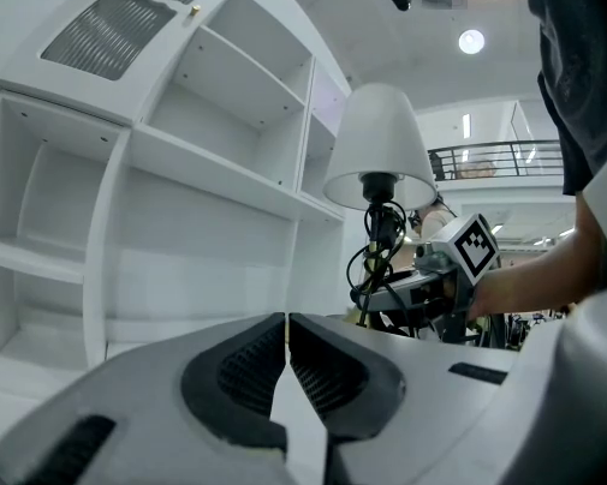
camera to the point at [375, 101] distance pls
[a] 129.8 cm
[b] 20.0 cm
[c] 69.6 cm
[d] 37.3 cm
b
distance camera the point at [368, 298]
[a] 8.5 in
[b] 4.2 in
a
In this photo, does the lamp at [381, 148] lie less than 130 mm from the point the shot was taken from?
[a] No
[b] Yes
a
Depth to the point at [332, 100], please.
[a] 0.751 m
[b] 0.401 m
a
